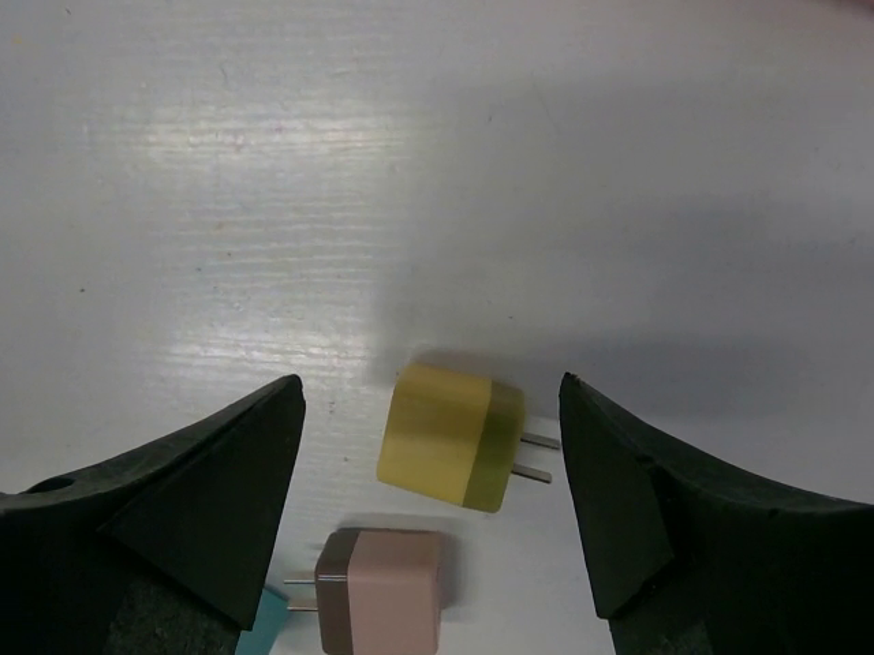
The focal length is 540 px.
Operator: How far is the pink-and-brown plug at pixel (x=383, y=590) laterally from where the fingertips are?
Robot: The sideways correction needed to align the end effector with the pink-and-brown plug at pixel (x=383, y=590) is 0.02 m left.
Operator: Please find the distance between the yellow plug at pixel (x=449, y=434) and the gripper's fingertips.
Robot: The yellow plug at pixel (x=449, y=434) sits 0.03 m from the gripper's fingertips.
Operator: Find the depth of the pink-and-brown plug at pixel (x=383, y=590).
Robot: As far as I can tell, the pink-and-brown plug at pixel (x=383, y=590) is 0.19 m from the camera.
